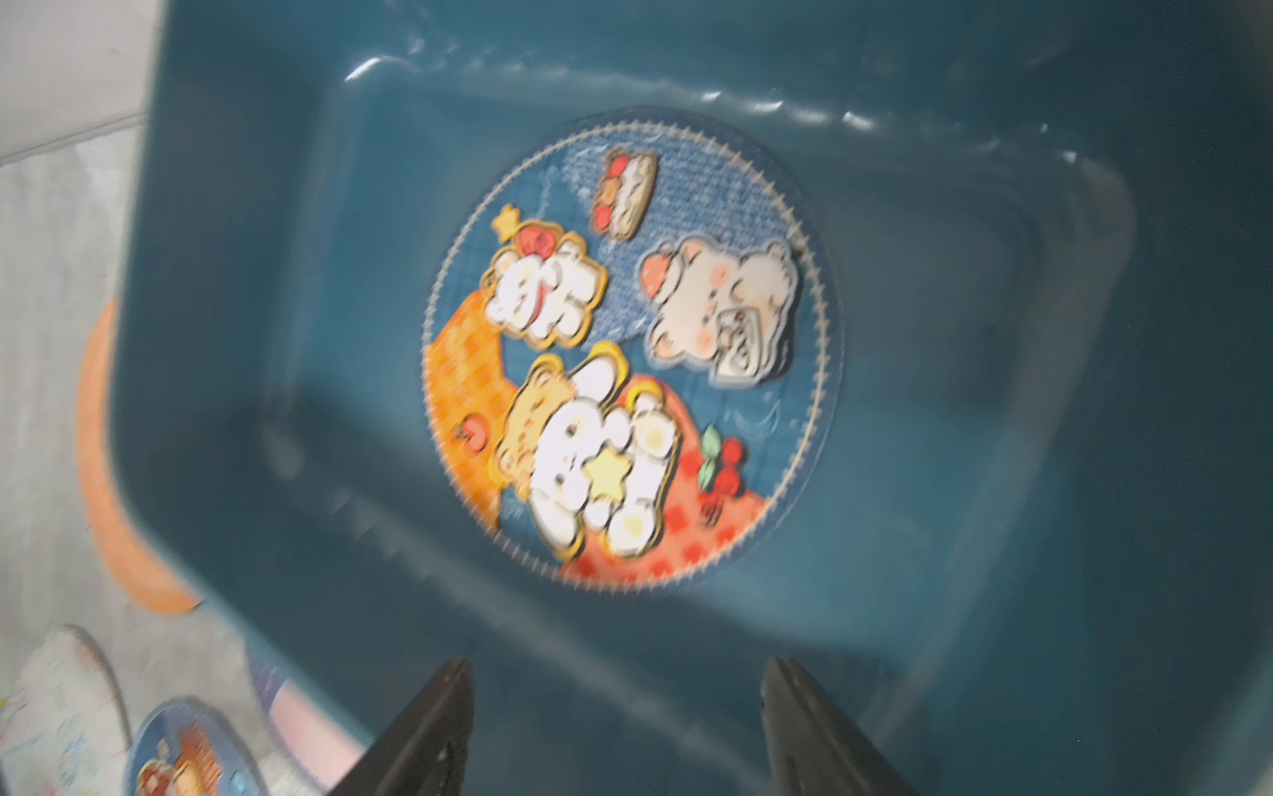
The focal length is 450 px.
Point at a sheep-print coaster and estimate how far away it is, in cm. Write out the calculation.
Location: (634, 327)
Edge pixels: (533, 152), (731, 554)
Apparent size = sqrt((731 - 533)^2 + (554 - 152)^2) = 448 px
Actual size: about 17.6 cm
Distance = focal length * actual size / apparent size = 450 * 17.6 / 448 = 17.7 cm
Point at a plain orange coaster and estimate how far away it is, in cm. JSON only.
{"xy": [134, 565], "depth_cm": 32.8}
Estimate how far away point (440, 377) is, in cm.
21.6
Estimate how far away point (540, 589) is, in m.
0.199
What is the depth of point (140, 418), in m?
0.216
